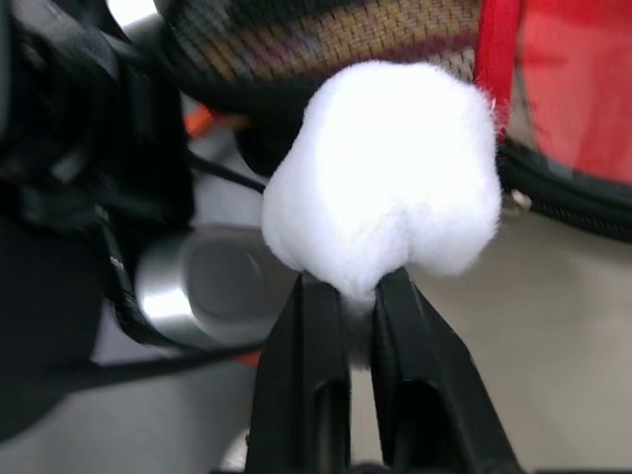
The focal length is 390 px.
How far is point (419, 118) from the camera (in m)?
0.08
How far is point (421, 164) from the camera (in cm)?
7.7
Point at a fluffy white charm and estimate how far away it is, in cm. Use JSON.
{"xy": [385, 168], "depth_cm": 7.6}
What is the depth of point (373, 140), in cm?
7.7
